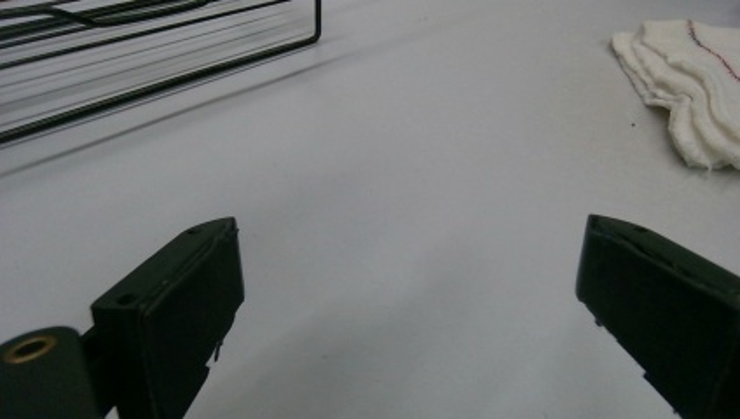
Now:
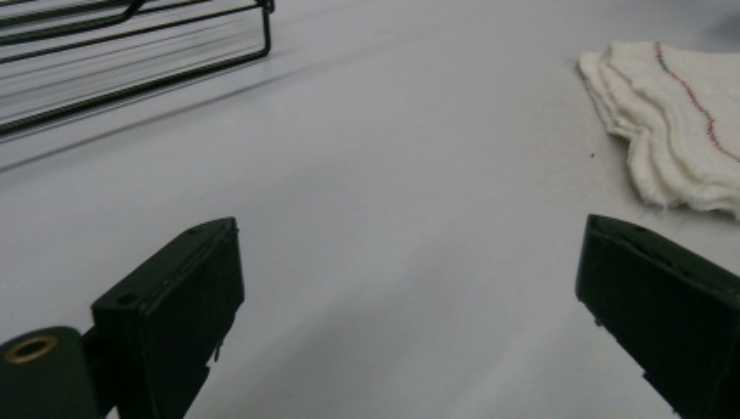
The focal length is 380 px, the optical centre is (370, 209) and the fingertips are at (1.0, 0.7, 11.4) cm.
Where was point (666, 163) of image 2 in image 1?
[708, 126]
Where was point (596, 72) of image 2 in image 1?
[629, 50]
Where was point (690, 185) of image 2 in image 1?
[734, 146]
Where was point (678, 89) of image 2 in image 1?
[713, 62]
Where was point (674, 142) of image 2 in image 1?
[714, 108]
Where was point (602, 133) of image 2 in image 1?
[641, 105]
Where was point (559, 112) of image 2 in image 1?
[597, 87]
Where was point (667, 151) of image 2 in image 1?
[708, 116]
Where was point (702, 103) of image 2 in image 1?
[738, 73]
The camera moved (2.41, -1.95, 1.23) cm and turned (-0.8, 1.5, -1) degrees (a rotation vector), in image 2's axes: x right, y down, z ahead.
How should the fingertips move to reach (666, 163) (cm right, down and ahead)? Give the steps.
In image 1: (708, 126)
Lens distortion: small
With the camera's turn undone = (708, 126) rotated by (0.8, -1.5, 1) degrees = (693, 128)
Parallax in y = 128 − 163 = -35 px
Pixels from centre = 128 − 209 = -81 px
Depth = (focal length × move down − pixels from centre × move ahead) / parallax = (380 × (-1.95) − (-81) × 1.23) / (-35) = (-741 − (-99.63)) / (-35) = -641.37 / (-35) = 18.3 cm
Right of the camera ≈ 14.4 cm
Down from the camera ≈ -2.3 cm
Offset = (right, down, depth) − fingertips = (14.4, -2.3, 18.3) − (1.0, 0.7, 11.4) = (13.4, -3.0, 6.9) cm
Between the fingers? no
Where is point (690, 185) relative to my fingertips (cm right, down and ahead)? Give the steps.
In image 1: (734, 146)
Lens distortion: small
With the camera's turn undone = (734, 146) rotated by (0.8, -1.5, 1) degrees = (717, 148)
Parallax in y = 148 − 185 = -37 px
Pixels from centre = 148 − 209 = -61 px
Depth = (focal length × move down − pixels from centre × move ahead) / parallax = (380 × (-1.95) − (-61) × 1.23) / (-37) = (-741 − (-75.03)) / (-37) = -665.97 / (-37) = 18.0 cm
Right of the camera = (x − centre x) × depth / focal length = (690 − 370) × 18.0 / 380 = 15.2 cm
Down from the camera = (y − centre y) × depth / focal length = (185 − 209) × 18.0 / 380 = -1.1 cm
Offset = (right, down, depth) − fingertips = (15.2, -1.1, 18.0) − (1.0, 0.7, 11.4) = (14.2, -1.8, 6.6) cm
Between the fingers? no
